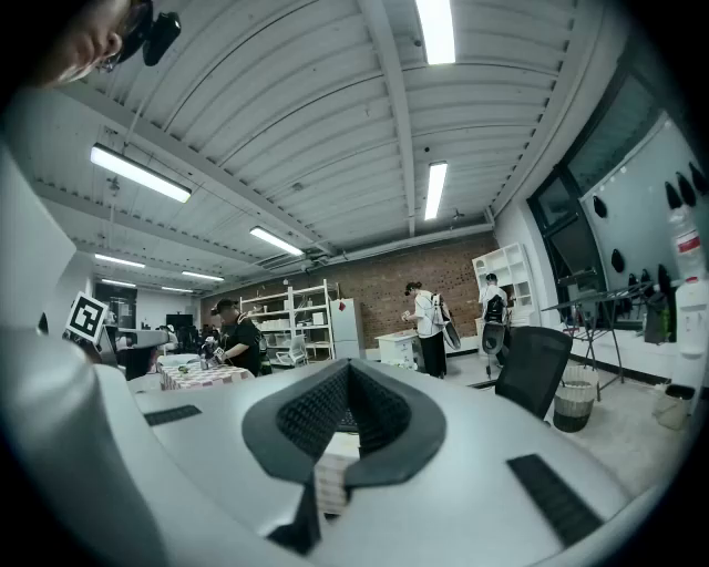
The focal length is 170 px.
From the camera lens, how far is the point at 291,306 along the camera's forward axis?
3818 mm

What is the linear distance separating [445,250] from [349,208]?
236.2cm

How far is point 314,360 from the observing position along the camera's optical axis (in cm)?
312.1

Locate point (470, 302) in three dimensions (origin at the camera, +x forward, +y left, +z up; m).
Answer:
(3.140, -2.535, -0.519)

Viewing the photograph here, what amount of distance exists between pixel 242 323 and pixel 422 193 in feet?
10.124

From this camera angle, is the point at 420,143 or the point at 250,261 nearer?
the point at 420,143

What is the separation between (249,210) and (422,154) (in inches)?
101.95

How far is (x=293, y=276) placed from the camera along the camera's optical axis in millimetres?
4721

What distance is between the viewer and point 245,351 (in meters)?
1.510

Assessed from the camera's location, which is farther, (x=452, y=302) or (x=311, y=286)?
(x=311, y=286)

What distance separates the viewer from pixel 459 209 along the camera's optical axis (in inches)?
115.59

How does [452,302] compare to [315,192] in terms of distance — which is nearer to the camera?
[315,192]

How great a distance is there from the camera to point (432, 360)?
2.221 m

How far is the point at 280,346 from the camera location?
373.4 centimetres

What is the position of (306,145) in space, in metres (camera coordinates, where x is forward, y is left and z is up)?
(1.454, 0.478, 1.398)

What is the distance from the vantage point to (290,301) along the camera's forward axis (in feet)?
12.637

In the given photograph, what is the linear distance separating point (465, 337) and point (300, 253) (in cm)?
387.1
